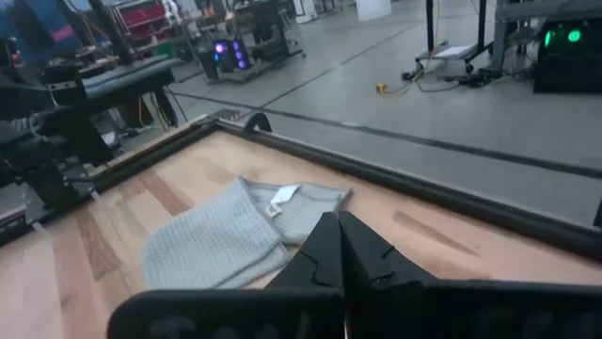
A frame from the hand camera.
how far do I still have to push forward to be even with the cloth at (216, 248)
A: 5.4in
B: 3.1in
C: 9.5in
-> C
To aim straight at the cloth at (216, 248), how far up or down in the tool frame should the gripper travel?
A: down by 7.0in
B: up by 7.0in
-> A
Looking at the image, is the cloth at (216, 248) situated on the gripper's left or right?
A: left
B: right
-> A
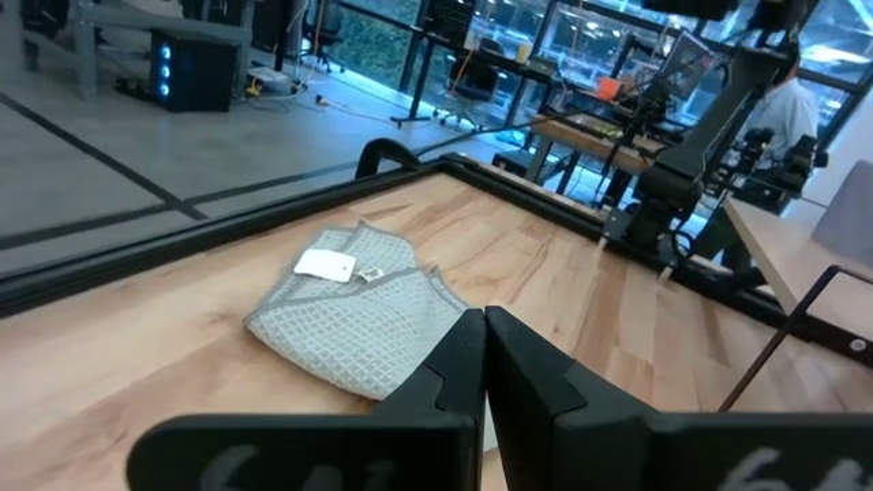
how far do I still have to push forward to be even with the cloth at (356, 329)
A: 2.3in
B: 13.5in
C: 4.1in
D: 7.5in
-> D
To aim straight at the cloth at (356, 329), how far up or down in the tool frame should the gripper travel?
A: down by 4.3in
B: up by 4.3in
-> A
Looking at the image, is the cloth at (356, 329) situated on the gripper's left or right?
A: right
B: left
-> B
